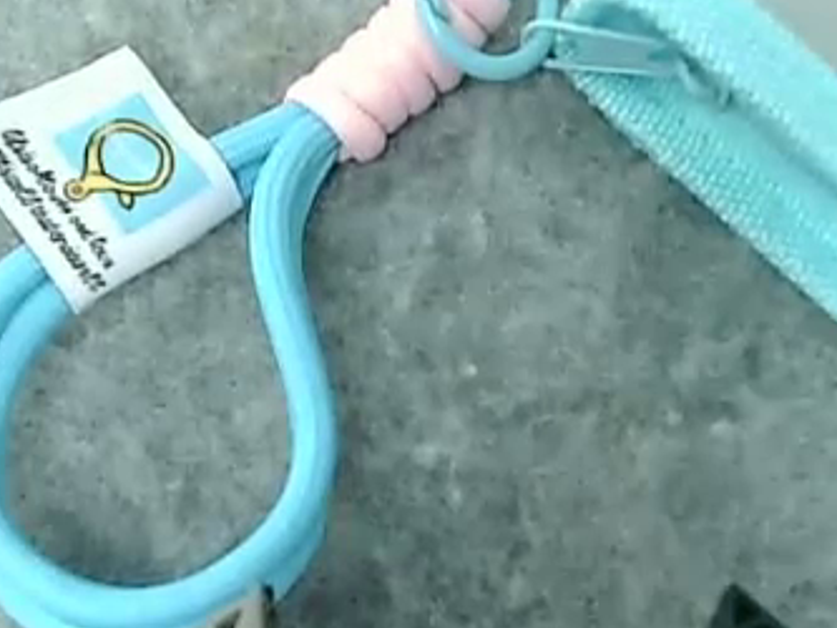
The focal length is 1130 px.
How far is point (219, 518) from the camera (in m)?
0.158
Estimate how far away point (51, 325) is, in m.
0.163
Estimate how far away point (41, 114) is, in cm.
16.8
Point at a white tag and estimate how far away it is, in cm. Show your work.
Location: (91, 162)
Edges: (41, 87), (159, 259)
Size in pixels = sqrt((159 - 41)^2 + (259 - 87)^2) = 209 px
Real size ≈ 3.2 cm
Depth = focal length * real size / size in pixels = 1130 * 3.2 / 209 = 17.3 cm
